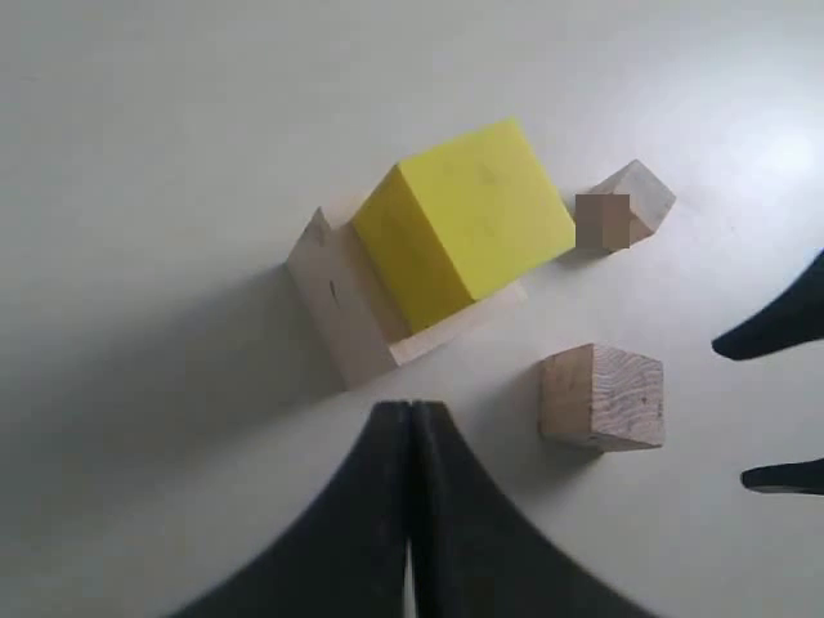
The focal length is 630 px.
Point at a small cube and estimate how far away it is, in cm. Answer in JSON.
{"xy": [601, 402], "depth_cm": 34.6}
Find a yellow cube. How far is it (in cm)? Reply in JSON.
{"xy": [468, 213], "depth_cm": 24.0}
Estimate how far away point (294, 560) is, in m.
0.067
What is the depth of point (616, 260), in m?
0.445
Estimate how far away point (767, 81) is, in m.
0.572
